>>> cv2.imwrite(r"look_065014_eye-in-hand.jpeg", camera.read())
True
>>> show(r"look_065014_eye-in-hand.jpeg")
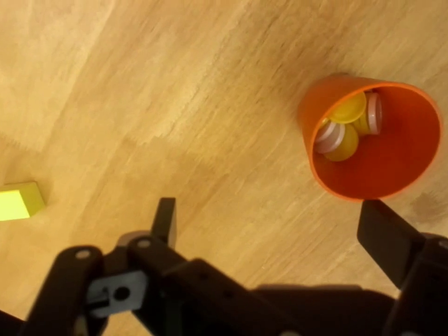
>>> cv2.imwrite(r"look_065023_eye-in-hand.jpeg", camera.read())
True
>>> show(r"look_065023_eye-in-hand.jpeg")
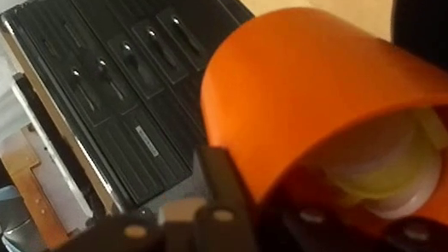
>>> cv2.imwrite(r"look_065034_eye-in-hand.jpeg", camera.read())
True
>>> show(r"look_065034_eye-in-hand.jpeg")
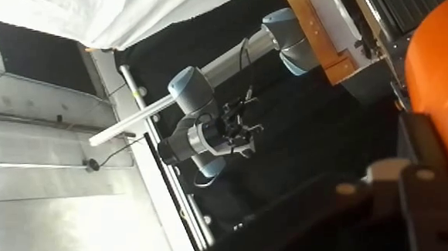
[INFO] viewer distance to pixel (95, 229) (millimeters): 4638
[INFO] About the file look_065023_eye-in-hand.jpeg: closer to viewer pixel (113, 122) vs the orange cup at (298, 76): orange cup at (298, 76)
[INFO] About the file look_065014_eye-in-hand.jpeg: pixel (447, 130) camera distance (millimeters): 298
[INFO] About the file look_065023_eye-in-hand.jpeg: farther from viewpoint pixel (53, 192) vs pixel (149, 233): pixel (53, 192)
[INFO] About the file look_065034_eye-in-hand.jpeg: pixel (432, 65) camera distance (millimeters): 158
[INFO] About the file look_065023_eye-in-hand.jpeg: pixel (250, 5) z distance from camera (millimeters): 498
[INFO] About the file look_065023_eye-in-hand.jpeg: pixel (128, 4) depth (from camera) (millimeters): 1659
